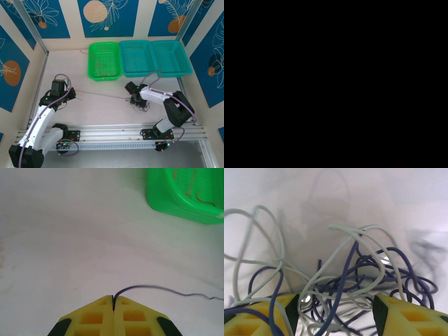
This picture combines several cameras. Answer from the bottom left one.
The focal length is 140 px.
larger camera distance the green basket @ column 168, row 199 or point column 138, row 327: the green basket @ column 168, row 199
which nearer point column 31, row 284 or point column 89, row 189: point column 31, row 284
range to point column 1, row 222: 0.194 m
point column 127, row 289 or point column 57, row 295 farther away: point column 127, row 289
